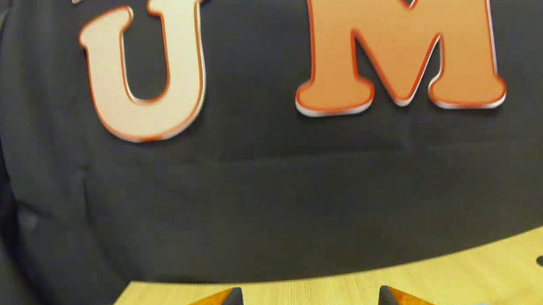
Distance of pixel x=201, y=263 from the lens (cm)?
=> Approximately 58.2 cm.
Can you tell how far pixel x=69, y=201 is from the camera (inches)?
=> Approximately 22.2 in.
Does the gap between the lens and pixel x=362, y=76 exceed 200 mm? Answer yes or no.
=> Yes.
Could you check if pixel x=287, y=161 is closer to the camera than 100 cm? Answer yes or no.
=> Yes.
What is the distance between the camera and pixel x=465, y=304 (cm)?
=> Approximately 34.7 cm.
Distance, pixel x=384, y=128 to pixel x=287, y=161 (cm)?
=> Approximately 17.4 cm.
